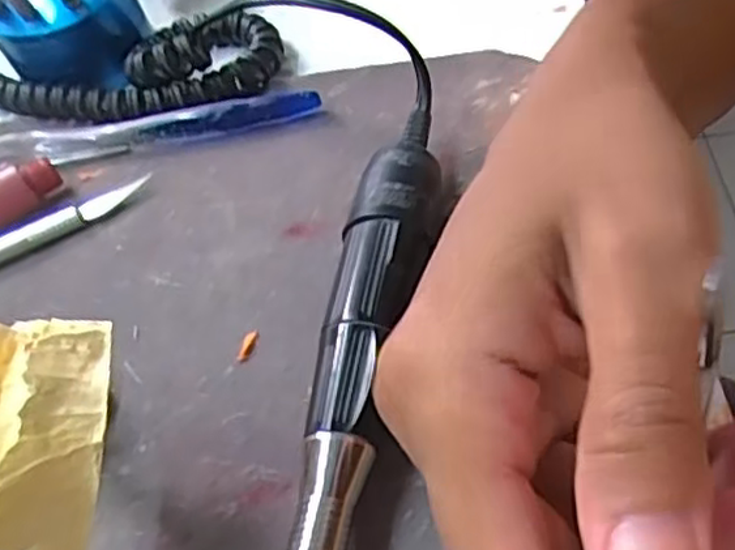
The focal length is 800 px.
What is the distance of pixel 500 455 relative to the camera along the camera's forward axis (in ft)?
0.447

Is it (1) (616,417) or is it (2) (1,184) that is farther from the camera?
(2) (1,184)

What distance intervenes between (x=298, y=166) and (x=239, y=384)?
93mm

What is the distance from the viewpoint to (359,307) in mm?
232

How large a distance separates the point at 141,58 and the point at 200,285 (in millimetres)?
104

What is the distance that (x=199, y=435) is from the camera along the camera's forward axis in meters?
0.250

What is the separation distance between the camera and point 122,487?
246mm

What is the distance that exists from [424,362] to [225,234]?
0.171m

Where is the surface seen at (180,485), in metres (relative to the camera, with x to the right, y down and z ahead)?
(-0.051, 0.059, 0.241)

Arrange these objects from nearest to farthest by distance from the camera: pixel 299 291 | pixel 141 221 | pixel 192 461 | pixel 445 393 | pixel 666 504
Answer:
pixel 666 504
pixel 445 393
pixel 192 461
pixel 299 291
pixel 141 221

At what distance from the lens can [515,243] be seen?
143 mm

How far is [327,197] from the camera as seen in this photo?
0.986 ft

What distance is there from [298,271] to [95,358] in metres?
0.105

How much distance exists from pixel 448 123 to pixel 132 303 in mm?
130

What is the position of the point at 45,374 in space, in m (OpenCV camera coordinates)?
(-0.063, 0.020, 0.177)

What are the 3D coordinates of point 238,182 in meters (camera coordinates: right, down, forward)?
(-0.047, -0.035, 0.315)

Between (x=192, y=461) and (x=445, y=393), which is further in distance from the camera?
(x=192, y=461)

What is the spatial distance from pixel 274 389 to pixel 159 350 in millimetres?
43

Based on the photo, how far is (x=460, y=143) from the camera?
0.991 feet

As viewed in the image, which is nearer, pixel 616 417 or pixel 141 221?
pixel 616 417

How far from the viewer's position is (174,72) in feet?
1.090

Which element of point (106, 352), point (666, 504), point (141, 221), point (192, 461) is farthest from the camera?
point (141, 221)

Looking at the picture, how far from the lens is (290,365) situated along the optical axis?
0.849 ft
